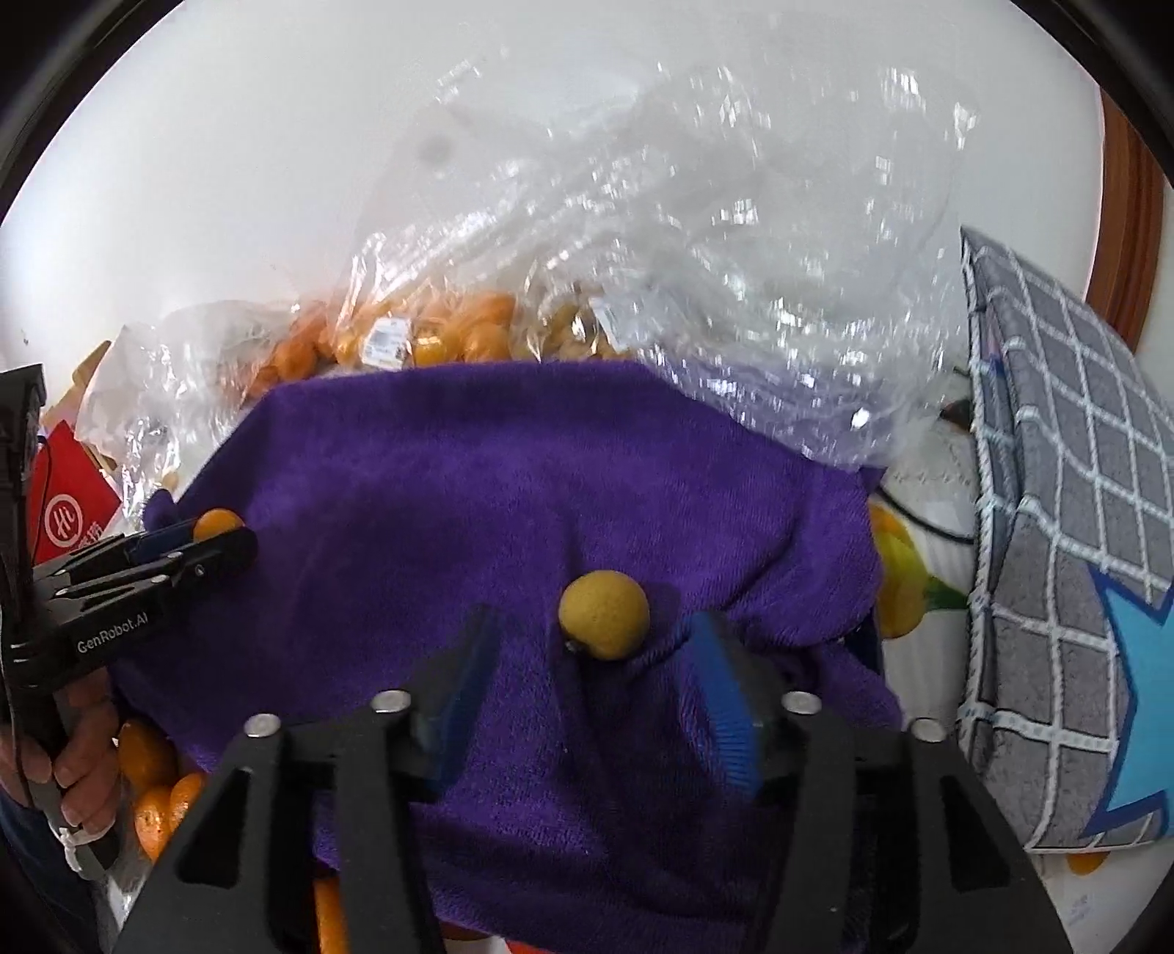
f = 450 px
**Question:** The purple cloth seen at 409,498 would fall on which page of a book spread, right or left, if the image is printed mirrored?
**Answer:** Right

**Question:** Which border of the frame, right or left, lies furthest from the purple cloth seen at 409,498?
**Answer:** Right

